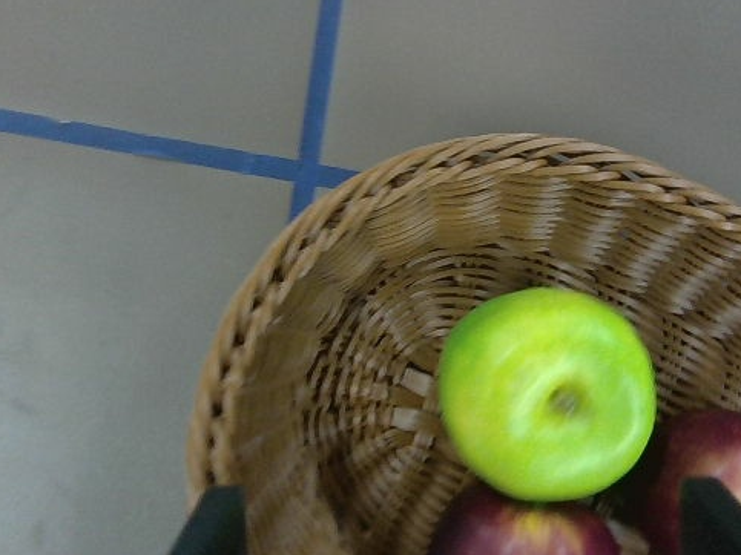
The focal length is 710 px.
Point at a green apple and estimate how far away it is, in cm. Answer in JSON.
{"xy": [546, 371], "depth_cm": 25.2}
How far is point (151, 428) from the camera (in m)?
0.32
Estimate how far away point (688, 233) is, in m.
0.28
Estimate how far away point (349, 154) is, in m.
0.32
